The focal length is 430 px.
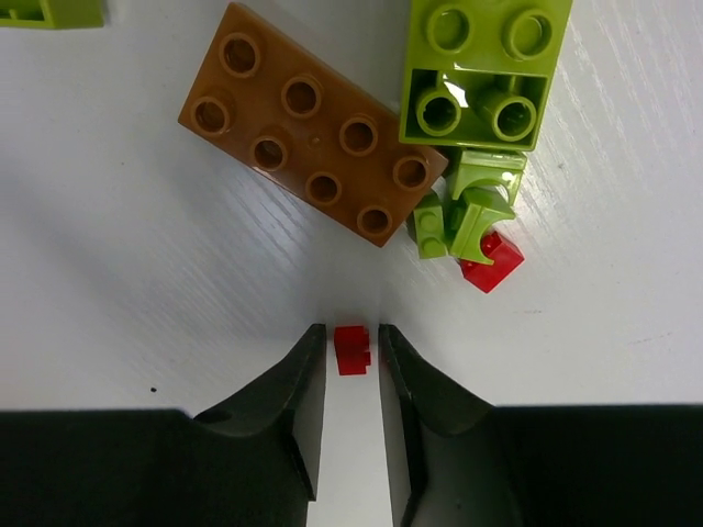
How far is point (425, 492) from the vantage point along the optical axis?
6.2 centimetres

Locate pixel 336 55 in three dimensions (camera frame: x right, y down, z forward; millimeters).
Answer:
(-6, -53, 106)

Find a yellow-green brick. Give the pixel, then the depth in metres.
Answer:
[483,71], 0.091 metres

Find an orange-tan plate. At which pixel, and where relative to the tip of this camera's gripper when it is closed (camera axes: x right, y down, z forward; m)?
(313, 136), offset (-0.009, -0.055, -0.041)

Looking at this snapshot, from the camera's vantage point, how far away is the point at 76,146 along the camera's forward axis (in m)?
0.12

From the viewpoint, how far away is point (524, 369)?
6.17 inches

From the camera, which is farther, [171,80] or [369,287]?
[369,287]

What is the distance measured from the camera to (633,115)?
0.11 metres

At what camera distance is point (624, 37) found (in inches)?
4.04

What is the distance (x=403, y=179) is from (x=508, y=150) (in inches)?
1.04

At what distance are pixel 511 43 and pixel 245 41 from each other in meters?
0.06

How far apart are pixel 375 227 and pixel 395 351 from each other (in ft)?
0.11

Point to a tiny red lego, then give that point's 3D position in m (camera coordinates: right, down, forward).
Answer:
(352,349), at (-0.003, 0.028, 0.148)

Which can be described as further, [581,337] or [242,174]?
[581,337]

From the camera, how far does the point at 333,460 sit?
0.19 metres

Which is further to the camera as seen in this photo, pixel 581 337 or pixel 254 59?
pixel 581 337

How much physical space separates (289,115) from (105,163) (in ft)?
0.19

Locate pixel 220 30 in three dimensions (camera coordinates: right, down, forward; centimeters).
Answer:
(-3.2, -5.4, 9.7)

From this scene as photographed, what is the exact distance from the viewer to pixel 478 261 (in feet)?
0.39

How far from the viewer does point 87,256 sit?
0.14m
